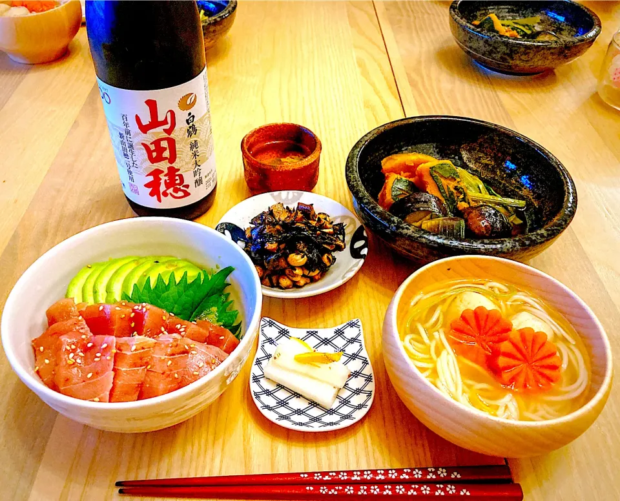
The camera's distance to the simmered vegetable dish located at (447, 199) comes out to 0.50m.
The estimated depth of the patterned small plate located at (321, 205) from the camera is 0.51m.
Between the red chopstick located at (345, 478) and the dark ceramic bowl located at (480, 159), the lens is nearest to the red chopstick.
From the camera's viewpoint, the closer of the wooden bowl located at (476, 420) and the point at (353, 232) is the wooden bowl located at (476, 420).
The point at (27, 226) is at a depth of 0.51m.
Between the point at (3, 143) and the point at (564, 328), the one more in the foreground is the point at (564, 328).
